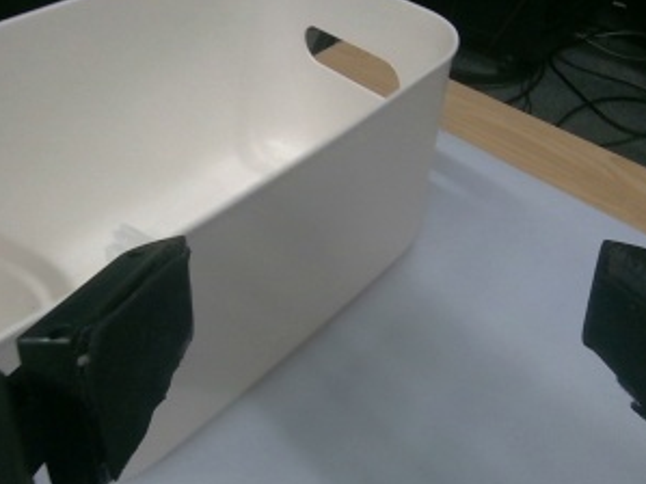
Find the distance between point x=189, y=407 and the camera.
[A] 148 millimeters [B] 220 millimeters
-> [B] 220 millimeters
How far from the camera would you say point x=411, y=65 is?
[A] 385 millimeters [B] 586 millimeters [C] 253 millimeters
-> [C] 253 millimeters
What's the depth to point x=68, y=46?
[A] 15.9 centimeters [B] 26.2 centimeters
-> [B] 26.2 centimeters
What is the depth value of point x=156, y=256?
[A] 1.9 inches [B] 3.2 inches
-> [B] 3.2 inches
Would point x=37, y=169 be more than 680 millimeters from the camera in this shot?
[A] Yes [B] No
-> [B] No
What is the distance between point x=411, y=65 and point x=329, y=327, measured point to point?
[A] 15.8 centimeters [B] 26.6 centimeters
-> [A] 15.8 centimeters
